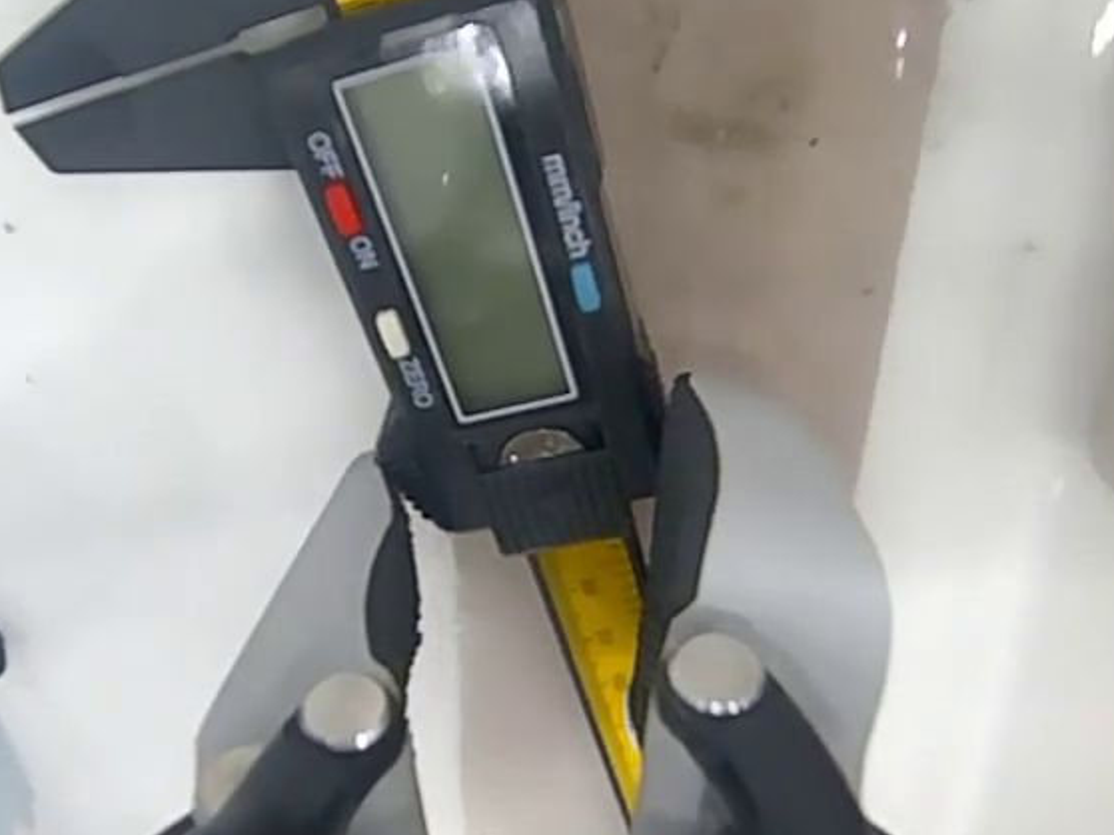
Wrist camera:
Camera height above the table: 4.3 inches
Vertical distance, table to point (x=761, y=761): 2.3 inches
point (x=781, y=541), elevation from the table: 1.4 inches
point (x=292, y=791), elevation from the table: 2.3 inches
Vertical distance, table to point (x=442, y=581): 0.0 inches
